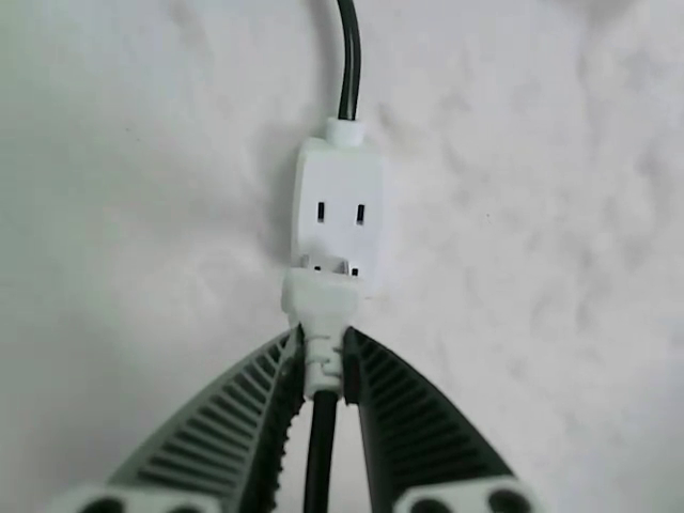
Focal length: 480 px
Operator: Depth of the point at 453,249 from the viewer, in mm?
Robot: Roughly 166 millimeters from the viewpoint.
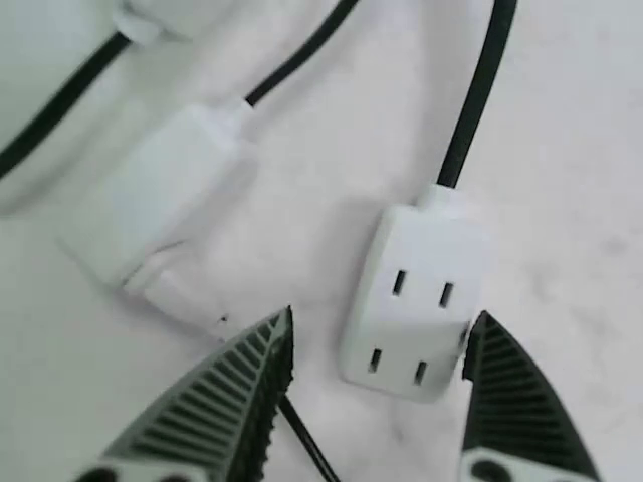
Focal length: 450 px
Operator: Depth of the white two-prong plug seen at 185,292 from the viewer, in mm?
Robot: Roughly 118 millimeters from the viewpoint.
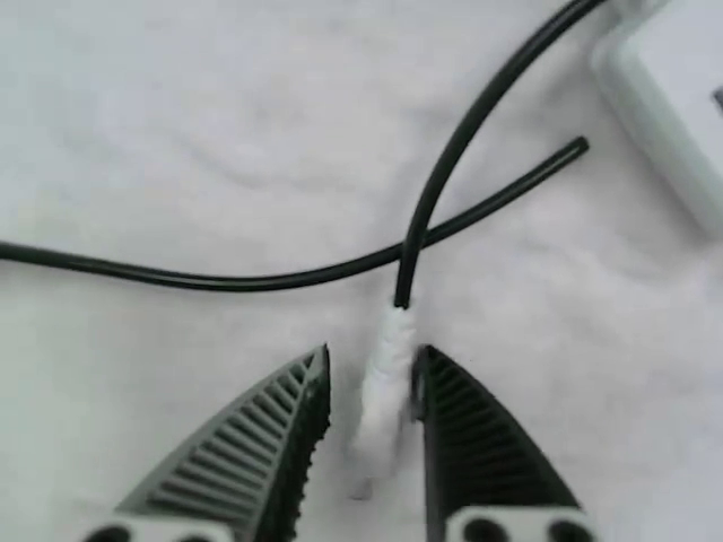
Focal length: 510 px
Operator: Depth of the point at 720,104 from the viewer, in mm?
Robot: Roughly 83 millimeters from the viewpoint.
